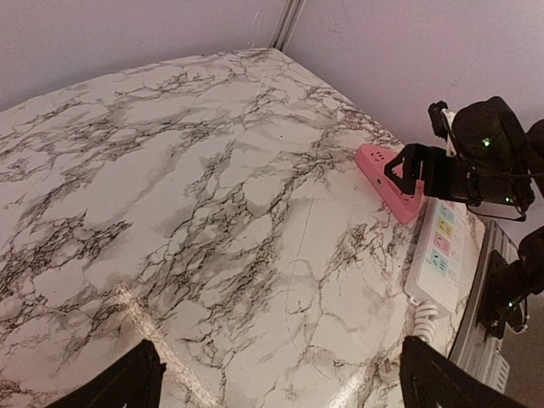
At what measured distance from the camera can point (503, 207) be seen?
0.524 meters

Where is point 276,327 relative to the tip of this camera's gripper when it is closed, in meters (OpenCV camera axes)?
(-0.002, 0.064, 0.176)

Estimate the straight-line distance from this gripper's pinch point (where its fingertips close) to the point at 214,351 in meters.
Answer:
0.171

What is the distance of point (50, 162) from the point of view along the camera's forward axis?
28.6 centimetres

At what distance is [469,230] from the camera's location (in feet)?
1.610

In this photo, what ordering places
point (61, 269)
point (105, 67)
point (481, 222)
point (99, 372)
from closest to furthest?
point (99, 372) < point (61, 269) < point (105, 67) < point (481, 222)

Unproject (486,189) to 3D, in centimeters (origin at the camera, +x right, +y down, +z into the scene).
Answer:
(24.1, -2.4, 27.0)

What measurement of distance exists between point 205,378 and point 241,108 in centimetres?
40.8

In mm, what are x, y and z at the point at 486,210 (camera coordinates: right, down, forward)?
(494, 1, 555)

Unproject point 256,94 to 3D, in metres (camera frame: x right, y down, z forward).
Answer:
(-0.040, -0.217, 0.512)

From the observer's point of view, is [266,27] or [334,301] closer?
[334,301]

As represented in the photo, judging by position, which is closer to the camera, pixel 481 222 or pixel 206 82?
pixel 206 82

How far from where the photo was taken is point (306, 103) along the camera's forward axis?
21.73 inches

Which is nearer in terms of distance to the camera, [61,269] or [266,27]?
[61,269]

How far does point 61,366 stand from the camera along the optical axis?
0.175 metres

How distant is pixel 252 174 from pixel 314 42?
1.649 feet

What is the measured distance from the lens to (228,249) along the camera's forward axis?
30.5 cm

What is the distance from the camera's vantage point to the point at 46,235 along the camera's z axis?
0.237 metres

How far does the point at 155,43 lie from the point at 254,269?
477 mm

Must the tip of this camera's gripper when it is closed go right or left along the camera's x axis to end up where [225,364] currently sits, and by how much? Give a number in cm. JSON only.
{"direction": "left", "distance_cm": 4.8}

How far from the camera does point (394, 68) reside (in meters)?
0.564

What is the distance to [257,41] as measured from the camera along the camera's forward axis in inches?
26.15

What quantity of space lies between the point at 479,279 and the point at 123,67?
0.771 m

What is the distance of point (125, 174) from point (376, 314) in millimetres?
345

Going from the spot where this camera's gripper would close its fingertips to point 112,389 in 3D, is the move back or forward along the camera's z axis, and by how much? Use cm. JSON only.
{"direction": "back", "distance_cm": 3.2}

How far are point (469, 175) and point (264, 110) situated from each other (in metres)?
0.347

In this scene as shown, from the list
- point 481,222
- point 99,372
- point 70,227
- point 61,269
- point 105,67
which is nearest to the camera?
point 99,372
